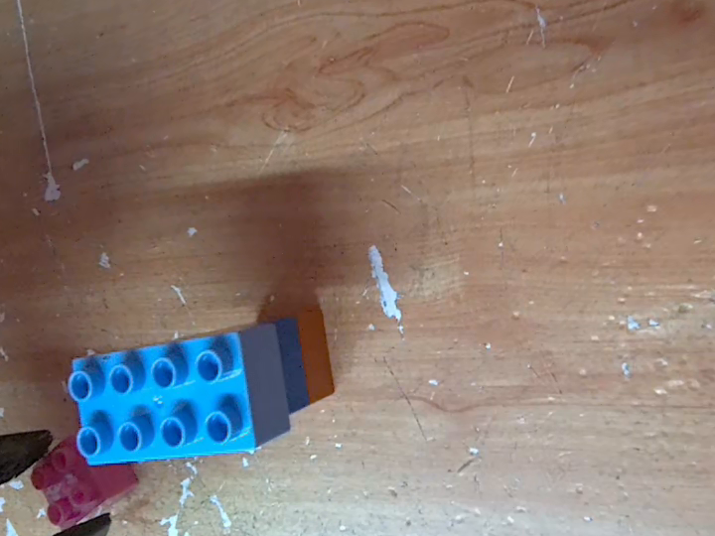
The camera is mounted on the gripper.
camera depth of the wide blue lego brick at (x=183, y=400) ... 19.5 cm
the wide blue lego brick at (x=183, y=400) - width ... 3.1 cm
